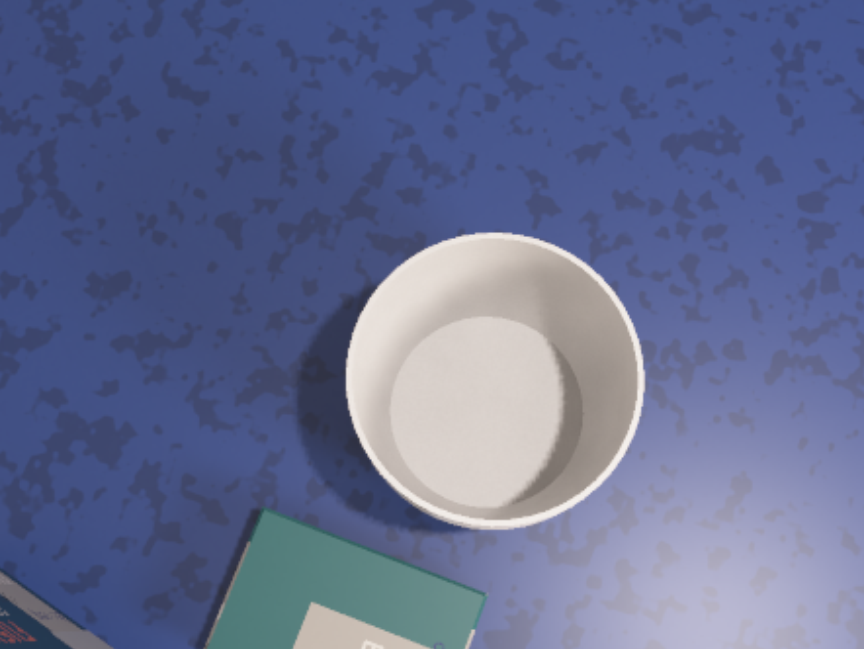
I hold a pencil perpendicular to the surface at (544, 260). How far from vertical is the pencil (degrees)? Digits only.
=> 89
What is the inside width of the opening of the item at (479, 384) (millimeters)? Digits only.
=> 59
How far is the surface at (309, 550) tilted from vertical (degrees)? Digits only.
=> 90
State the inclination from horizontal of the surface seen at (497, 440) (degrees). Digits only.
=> 0
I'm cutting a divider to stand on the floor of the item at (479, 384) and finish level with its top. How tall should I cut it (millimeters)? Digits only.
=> 46
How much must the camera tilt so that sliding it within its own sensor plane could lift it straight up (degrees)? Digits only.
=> 77
